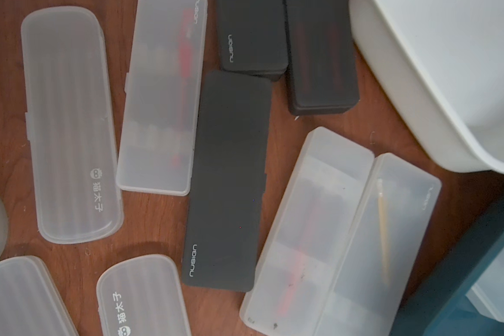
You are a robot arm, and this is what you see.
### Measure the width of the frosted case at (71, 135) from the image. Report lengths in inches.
around 3 in

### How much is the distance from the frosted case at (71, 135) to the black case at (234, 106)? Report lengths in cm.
around 16 cm

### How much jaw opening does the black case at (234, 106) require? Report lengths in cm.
around 7 cm

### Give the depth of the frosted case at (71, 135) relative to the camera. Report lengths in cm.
around 28 cm

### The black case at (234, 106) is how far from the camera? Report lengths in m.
around 0.29 m

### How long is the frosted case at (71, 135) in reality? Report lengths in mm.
around 219 mm

